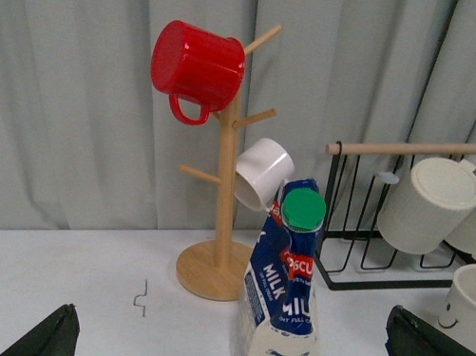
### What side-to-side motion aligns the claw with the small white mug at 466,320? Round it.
Just about 26 centimeters to the right.

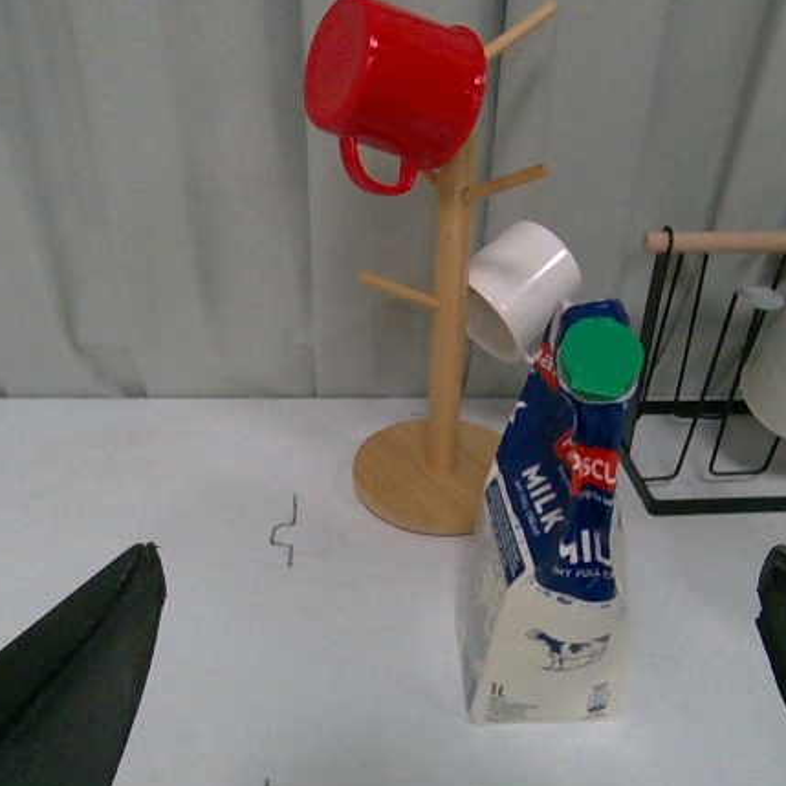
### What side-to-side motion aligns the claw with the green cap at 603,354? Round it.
Just about 7 centimeters to the right.

